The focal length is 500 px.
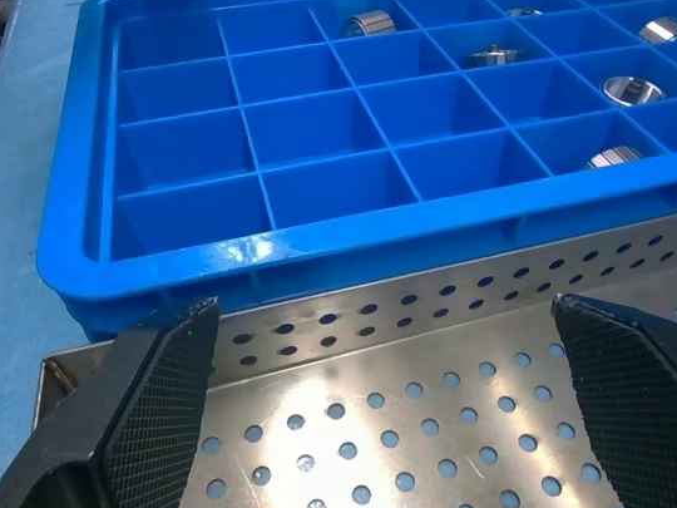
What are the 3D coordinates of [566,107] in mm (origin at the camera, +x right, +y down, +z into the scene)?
(122, -79, 267)

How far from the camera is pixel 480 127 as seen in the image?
246 mm

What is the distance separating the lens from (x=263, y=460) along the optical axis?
16.5 cm

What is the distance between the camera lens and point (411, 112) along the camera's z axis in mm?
260

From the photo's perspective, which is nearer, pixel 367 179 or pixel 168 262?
pixel 168 262

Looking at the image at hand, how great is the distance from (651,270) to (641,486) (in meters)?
0.171

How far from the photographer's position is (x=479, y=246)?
178mm

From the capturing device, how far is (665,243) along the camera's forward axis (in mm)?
202

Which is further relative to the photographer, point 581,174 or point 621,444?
point 581,174

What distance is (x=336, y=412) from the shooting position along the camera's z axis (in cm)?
17.8

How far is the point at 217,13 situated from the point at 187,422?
0.278m

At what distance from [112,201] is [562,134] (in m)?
0.199

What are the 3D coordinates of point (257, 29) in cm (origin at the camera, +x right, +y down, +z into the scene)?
(-5.1, -14.0, 30.8)

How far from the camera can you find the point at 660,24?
11.76 inches

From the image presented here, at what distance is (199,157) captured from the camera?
0.810 ft

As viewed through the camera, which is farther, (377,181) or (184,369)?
(377,181)

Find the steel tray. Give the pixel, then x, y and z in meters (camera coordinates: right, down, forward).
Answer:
(439, 458), at (0.034, 0.069, 0.167)

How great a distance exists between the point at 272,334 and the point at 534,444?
98 millimetres
